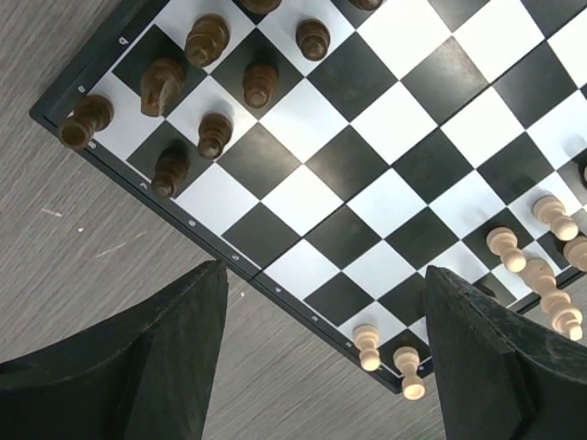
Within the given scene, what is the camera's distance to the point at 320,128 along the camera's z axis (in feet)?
0.831

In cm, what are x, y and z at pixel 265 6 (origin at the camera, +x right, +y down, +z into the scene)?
(-1.1, -8.6, 20.6)

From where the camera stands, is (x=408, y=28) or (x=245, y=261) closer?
(x=408, y=28)

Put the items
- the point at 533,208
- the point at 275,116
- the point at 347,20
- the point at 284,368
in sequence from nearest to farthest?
the point at 347,20 → the point at 275,116 → the point at 533,208 → the point at 284,368

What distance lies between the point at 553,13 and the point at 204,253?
225 millimetres

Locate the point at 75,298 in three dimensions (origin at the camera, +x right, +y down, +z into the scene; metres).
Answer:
(-0.135, 0.049, 0.330)

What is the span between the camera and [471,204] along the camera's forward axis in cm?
27.5

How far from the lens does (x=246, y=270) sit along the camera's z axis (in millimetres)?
299

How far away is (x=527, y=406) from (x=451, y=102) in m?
0.200

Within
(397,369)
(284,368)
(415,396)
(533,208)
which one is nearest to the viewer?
(533,208)

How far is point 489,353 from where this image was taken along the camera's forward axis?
0.086 m

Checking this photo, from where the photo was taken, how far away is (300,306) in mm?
313

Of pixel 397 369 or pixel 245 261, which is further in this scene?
pixel 397 369

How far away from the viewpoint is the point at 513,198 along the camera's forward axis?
10.72 inches

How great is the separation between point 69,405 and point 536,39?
0.242 m

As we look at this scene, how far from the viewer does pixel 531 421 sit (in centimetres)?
6.8

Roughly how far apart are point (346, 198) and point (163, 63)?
112 mm

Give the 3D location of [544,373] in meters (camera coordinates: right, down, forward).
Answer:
(0.034, 0.020, 0.066)

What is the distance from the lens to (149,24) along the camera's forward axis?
0.229 m

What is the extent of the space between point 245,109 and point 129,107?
0.180ft

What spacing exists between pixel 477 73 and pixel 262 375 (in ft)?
0.813

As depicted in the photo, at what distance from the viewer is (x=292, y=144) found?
10.16 inches

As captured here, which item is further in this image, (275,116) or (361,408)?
(361,408)
